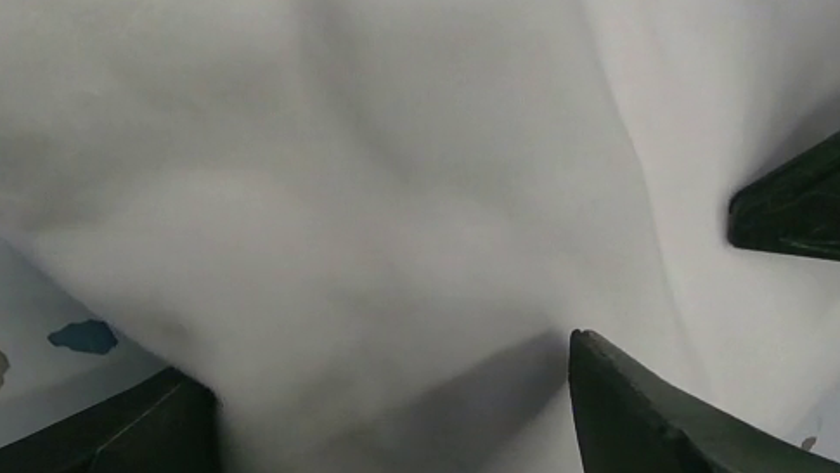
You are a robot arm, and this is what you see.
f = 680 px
Operator: Current distance from fingertips to the white cloth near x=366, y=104?
Robot: roughly 5.4 cm
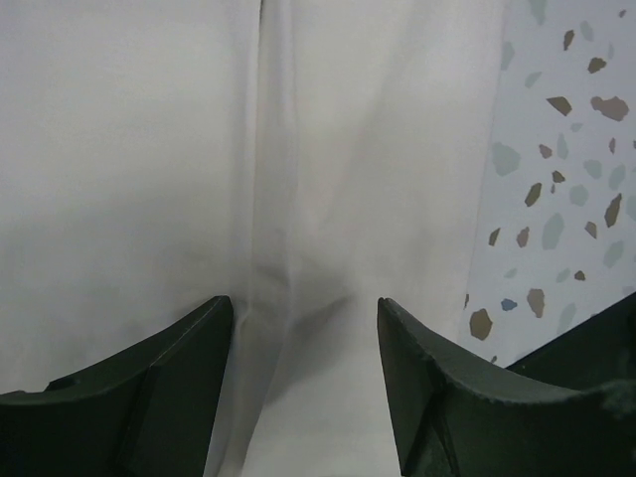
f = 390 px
Operator: Current distance from fingertips to the white cloth near x=285, y=164?
Robot: roughly 5.5 cm
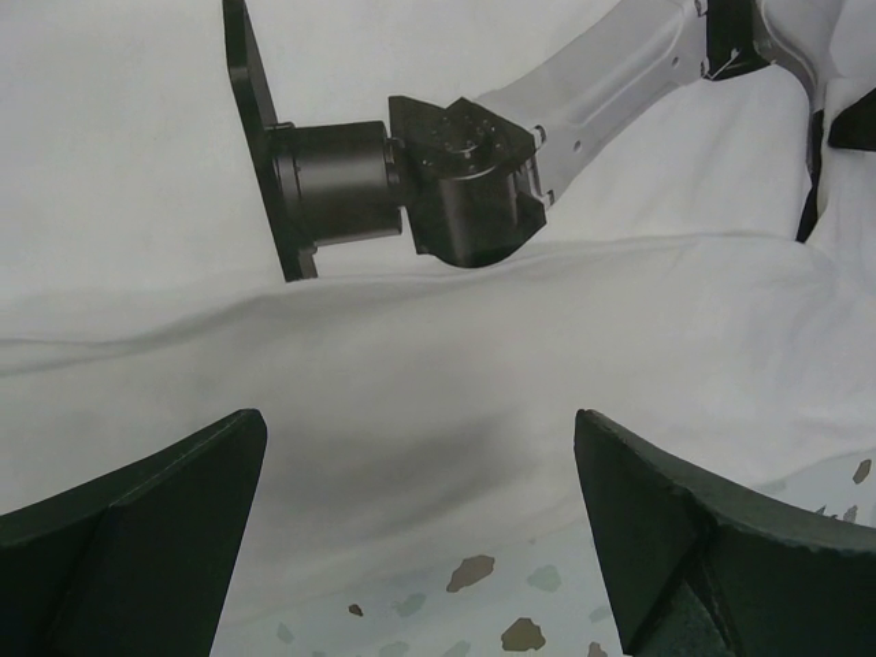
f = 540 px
Operator: Current distance from fingertips to the white cloth near x=418, y=386?
Robot: roughly 4.5 cm
